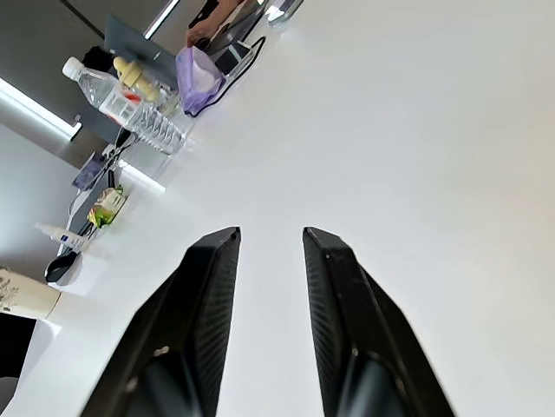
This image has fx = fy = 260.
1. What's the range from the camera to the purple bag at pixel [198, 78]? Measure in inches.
About 22.9 in.
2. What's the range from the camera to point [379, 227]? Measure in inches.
About 7.0 in.
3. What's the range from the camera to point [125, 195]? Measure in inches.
About 27.4 in.
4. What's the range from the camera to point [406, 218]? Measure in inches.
About 6.6 in.
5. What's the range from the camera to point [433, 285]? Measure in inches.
About 5.5 in.
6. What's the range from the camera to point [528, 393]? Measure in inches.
About 3.9 in.
